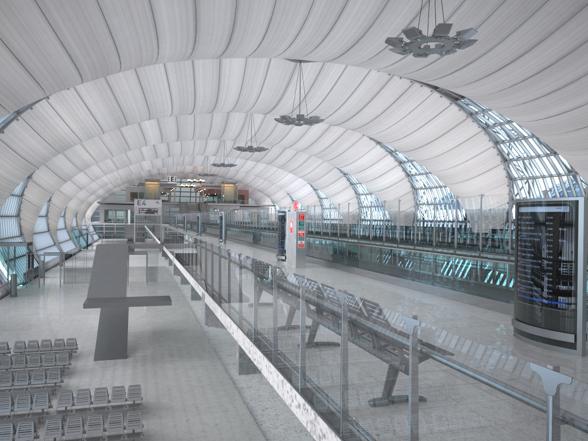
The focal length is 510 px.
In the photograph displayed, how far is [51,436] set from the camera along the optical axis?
552 inches

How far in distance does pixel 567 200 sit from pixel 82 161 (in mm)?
60090

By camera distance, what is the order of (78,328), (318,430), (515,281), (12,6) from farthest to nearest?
1. (78,328)
2. (12,6)
3. (515,281)
4. (318,430)

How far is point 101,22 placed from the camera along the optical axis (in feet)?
76.4

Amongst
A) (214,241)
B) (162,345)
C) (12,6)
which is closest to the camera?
(12,6)

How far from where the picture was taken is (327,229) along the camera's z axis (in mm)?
21468

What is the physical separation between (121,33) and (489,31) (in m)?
19.9

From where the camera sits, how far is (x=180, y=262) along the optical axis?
17.2 meters

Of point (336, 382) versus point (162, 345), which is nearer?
point (336, 382)

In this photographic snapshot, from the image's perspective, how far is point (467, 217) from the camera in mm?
12360

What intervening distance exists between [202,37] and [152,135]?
116 feet

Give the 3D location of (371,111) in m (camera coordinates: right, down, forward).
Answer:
(7.25, -10.27, 47.81)

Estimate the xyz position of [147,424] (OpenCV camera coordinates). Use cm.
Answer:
(-465, 645, 1613)

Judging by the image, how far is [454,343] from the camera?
238 cm

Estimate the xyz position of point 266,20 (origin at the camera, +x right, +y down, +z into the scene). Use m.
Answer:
(-1.46, -10.47, 26.64)

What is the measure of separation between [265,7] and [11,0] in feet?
37.1

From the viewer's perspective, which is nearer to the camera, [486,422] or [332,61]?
[486,422]

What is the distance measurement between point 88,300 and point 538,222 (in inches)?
794

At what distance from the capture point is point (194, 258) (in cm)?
1314

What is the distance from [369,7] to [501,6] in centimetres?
709

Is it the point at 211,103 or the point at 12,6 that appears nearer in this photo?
the point at 12,6

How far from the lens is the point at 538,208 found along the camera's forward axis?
254 inches

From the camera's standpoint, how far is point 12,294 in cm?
4055
